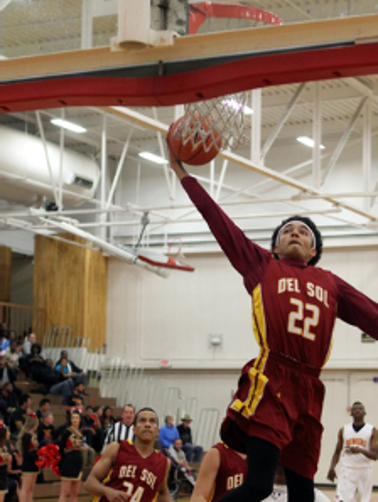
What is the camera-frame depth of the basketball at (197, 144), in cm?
451.6
